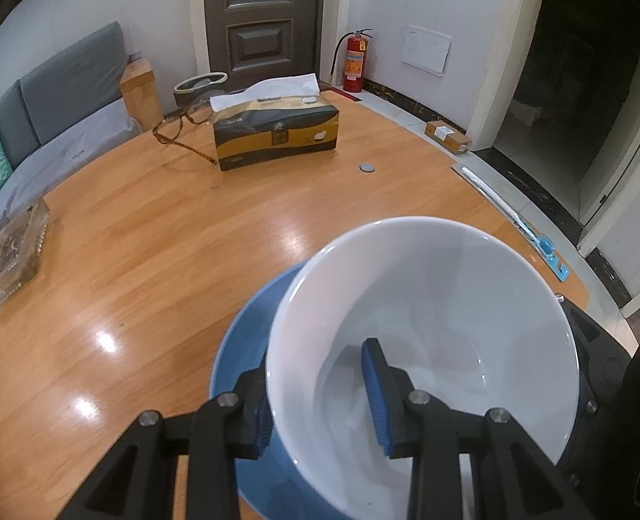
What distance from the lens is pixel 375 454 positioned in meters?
0.098

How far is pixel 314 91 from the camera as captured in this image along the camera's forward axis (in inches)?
12.71

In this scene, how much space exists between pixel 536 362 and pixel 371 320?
0.081m

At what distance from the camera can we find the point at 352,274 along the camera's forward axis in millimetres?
107

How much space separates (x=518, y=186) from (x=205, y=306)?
63.54 inches

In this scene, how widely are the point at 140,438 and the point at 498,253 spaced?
148 millimetres

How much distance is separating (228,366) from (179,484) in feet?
0.349

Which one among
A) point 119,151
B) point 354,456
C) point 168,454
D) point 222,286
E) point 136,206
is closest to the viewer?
point 168,454

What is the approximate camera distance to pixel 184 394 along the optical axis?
0.168m

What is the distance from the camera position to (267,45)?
148.4 cm

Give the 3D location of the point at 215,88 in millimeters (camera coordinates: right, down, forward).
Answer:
(-500, -832, 1057)

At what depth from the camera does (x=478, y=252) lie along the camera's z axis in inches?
4.13

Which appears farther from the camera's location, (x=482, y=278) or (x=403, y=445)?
(x=482, y=278)

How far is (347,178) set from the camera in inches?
12.62

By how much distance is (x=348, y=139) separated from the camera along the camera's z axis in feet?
1.248

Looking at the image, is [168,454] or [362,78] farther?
[362,78]

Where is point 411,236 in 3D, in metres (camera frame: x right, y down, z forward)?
(0.038, -0.010, 0.108)

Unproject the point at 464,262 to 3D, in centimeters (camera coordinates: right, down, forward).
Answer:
(6.4, 0.0, 11.0)

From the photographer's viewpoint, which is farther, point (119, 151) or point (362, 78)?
point (362, 78)

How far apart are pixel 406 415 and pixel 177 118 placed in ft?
1.628

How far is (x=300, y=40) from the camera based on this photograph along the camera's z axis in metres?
1.570

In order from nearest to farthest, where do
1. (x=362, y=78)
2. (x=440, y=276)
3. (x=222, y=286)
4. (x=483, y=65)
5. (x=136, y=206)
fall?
(x=440, y=276) → (x=222, y=286) → (x=136, y=206) → (x=483, y=65) → (x=362, y=78)

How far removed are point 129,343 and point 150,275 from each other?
0.070m
